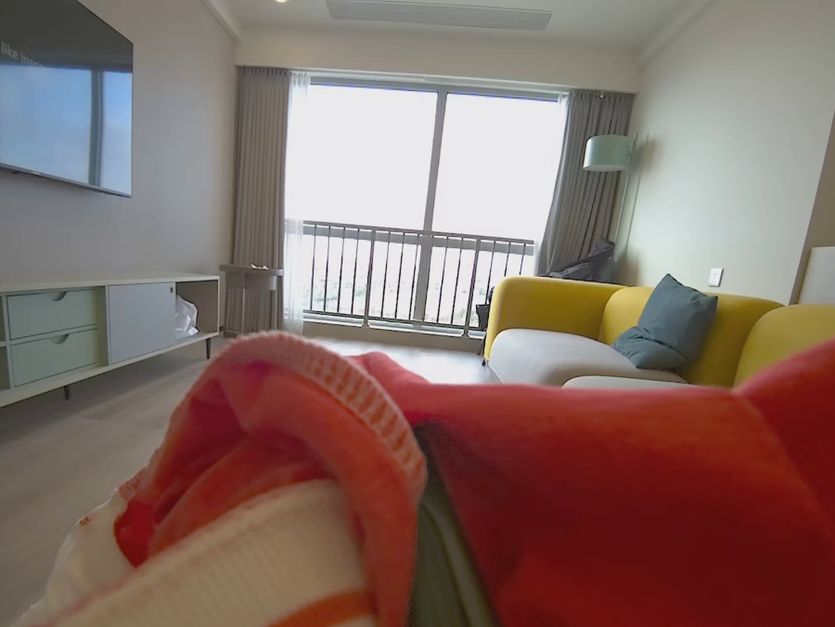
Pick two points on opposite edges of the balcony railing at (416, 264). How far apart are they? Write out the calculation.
Physical span ≈ 75.0 cm
Edges: (411, 324), (419, 231)
Apparent span = √((419 - 411)² + (324 - 231)²) = 93 px
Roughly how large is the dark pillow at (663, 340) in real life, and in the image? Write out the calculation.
Physical span ≈ 32.9 cm
Edges: (643, 368), (699, 291)
Apparent span = √((699 - 643)² + (368 - 291)²) = 95 px
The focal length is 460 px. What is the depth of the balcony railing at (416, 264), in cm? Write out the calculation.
Distance = focal length × physical span / apparent span = 460 × 75.0 / 93 = 371.0 cm
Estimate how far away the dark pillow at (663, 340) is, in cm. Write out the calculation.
Distance = focal length × physical span / apparent span = 460 × 32.9 / 95 = 159.3 cm
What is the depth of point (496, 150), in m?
3.427
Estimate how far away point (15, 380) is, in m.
1.368
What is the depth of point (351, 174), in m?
3.615
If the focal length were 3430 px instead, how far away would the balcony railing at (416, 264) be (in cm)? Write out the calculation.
Distance = focal length × physical span / apparent span = 3430 × 75.0 / 93 = 2766.1 cm
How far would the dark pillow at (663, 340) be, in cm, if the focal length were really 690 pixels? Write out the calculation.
Distance = focal length × physical span / apparent span = 690 × 32.9 / 95 = 239.0 cm
